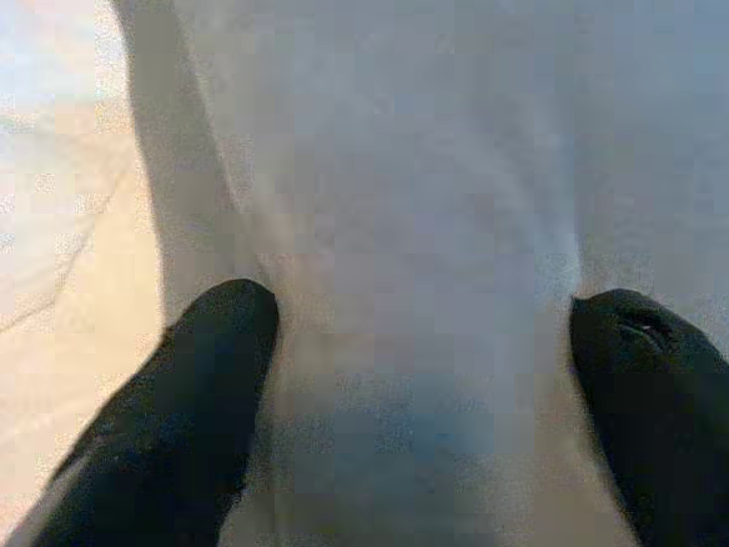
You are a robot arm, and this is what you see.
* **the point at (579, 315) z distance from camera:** 3.6 in.
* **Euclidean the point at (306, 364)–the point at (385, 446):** 0.8 in.
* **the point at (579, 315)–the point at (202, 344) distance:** 2.5 in.
